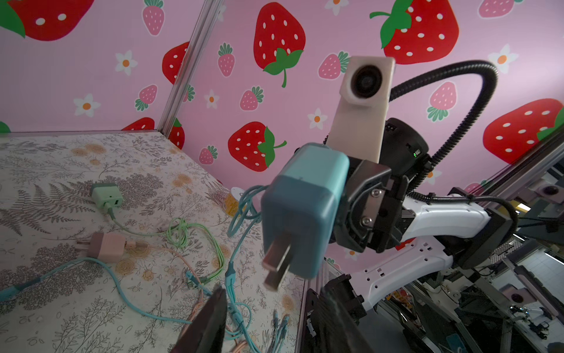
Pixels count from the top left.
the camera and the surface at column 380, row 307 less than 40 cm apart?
No.
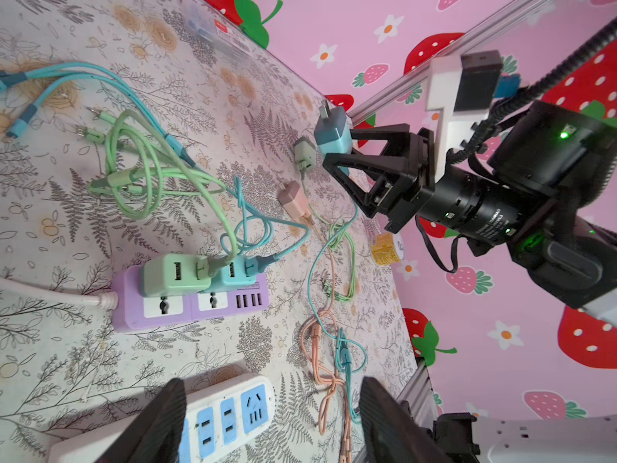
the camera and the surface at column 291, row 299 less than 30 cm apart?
No.
